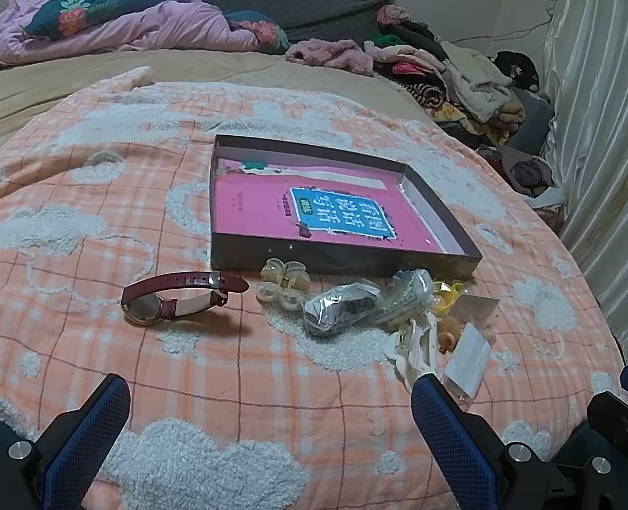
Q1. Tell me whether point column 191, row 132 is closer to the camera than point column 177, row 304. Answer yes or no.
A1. No.

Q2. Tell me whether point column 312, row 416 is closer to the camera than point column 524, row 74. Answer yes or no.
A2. Yes.

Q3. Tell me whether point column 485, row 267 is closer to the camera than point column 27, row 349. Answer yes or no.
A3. No.

